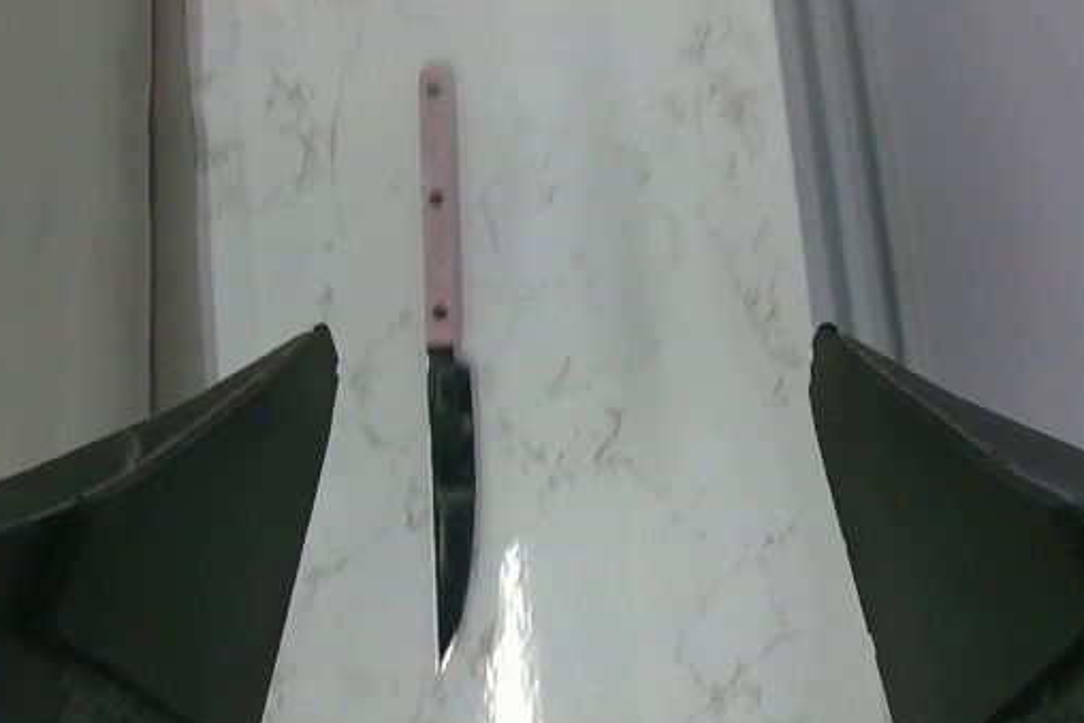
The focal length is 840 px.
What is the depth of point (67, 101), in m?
0.32
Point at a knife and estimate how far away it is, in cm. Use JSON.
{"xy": [447, 374], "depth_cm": 32.8}
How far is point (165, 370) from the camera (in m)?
0.31
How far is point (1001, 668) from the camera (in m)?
0.08
